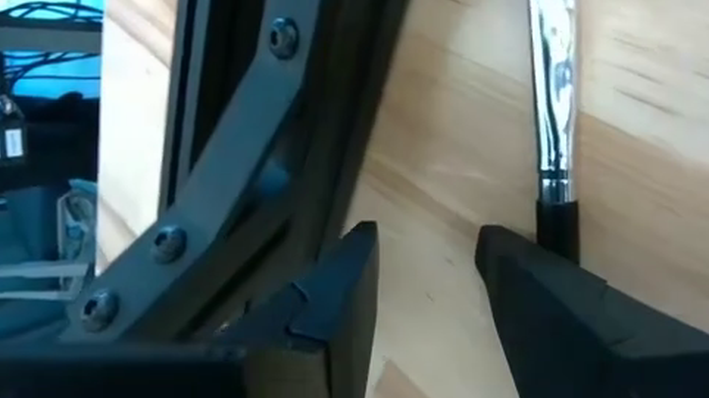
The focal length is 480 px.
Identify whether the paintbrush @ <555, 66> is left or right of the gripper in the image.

Right.

